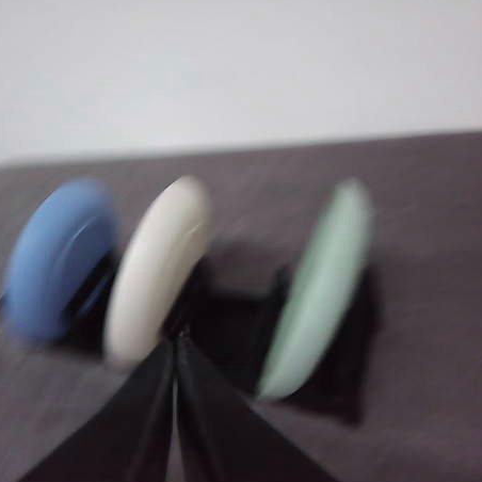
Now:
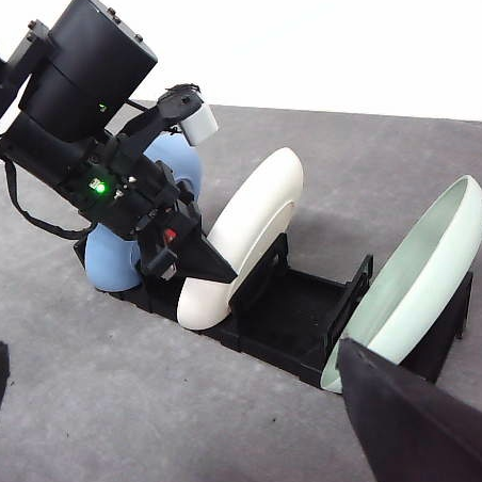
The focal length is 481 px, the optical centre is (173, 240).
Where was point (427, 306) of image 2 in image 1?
[329, 298]
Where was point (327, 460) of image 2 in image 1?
hidden
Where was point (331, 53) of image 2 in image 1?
[223, 93]
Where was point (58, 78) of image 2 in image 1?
moved
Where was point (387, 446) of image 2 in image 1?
on the gripper
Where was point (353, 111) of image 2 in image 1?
[252, 142]
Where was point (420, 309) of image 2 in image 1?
[324, 302]
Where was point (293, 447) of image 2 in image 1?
hidden
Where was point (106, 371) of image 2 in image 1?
[46, 427]
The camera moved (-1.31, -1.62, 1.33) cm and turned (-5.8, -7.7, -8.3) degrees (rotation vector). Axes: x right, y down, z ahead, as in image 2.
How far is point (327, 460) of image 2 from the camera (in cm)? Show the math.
In image 1: hidden, so can't triangulate
Depth by eye ≈ 40.0 cm
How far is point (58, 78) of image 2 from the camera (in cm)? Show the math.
In image 1: it moved, so can't triangulate
Depth by eye ≈ 30.9 cm
